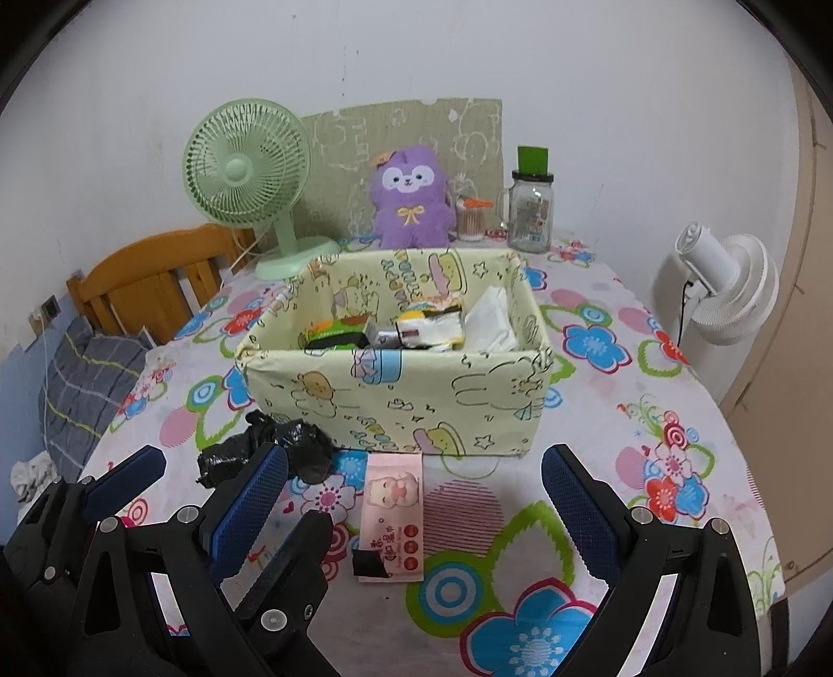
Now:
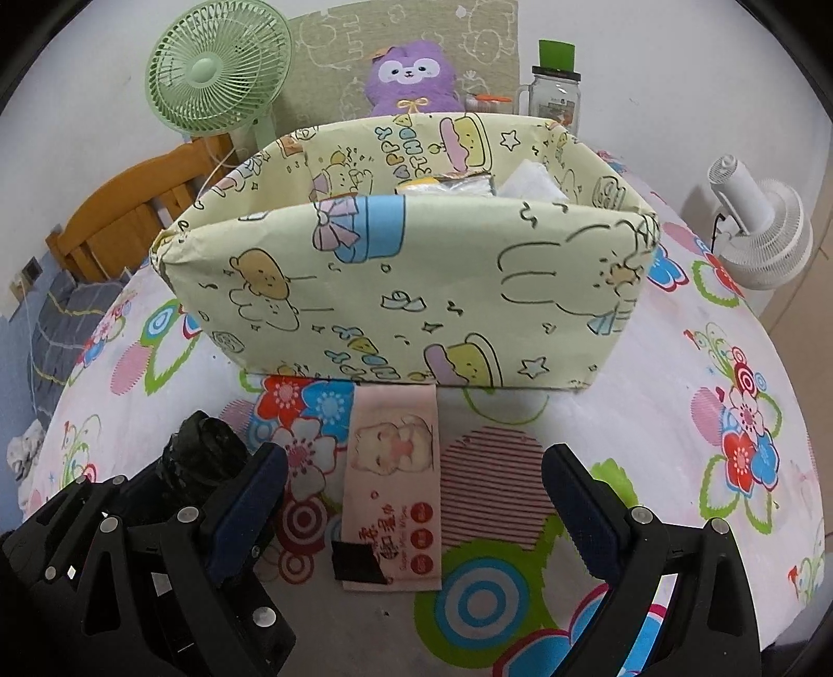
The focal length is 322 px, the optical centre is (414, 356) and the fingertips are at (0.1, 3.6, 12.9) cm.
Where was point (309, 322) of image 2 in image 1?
[343, 413]
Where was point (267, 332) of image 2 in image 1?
[312, 417]
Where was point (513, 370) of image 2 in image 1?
[471, 443]
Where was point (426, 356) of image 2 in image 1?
[415, 435]
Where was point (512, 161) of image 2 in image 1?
[481, 285]
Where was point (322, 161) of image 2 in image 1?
[341, 282]
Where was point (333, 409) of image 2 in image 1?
[353, 468]
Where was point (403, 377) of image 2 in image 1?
[400, 448]
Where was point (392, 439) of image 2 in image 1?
[393, 487]
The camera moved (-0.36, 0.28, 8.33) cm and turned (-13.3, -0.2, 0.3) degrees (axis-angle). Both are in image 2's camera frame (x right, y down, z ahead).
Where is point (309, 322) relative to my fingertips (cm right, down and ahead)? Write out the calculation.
In image 1: (343, 413)
Lens distortion: small
Corrected for the turn = (343, 413) rotated by (13.3, 0.2, -0.3) degrees = (345, 338)
Disparity in x = 345 − 309 = 36 px
Pixels from centre = 345 − 414 = -69 px
Depth = (focal length × move right − pixels from centre × move ahead) / disparity = (322 × (-0.36) − (-69) × 8.33) / 36 = (-115.92 − (-574.77)) / 36 = 458.85 / 36 = 12.7 cm
Right of the camera = (x − centre x) × depth / focal length = (309 − 414) × 12.7 / 322 = -4.1 cm
Down from the camera = (y − centre y) × depth / focal length = (322 − 356) × 12.7 / 322 = -1.3 cm
Offset = (right, down, depth) − fingertips = (-4.1, -1.3, 12.7) − (0.1, 3.6, 12.9) = (-4.2, -4.9, -0.2) cm
Between the fingers? no
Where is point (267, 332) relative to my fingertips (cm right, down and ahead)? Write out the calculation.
In image 1: (312, 417)
Lens distortion: too large to triangulate
Depth by eye ≈ 13.2 cm
Right of the camera ≈ -6.5 cm
Down from the camera ≈ -1.1 cm
Offset = (right, down, depth) − fingertips = (-6.5, -1.1, 13.2) − (0.1, 3.6, 12.9) = (-6.6, -4.7, 0.3) cm
Between the fingers? no
